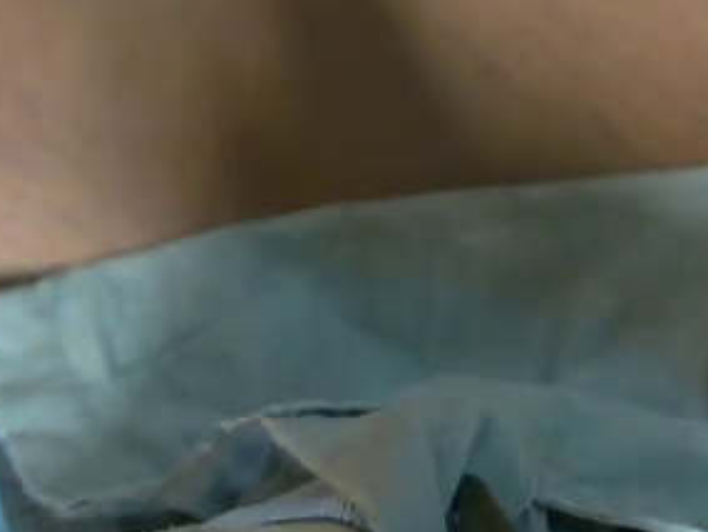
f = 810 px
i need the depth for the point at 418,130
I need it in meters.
The point at 418,130 sits about 0.466 meters away.
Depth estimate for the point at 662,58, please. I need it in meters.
The point at 662,58 sits about 0.523 meters away.
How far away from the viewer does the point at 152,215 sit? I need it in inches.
It's 16.5 inches away.
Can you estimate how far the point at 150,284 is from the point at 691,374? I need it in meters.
roughly 0.339 meters
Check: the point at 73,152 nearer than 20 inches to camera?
Yep.
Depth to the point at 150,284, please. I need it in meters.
0.417 meters.
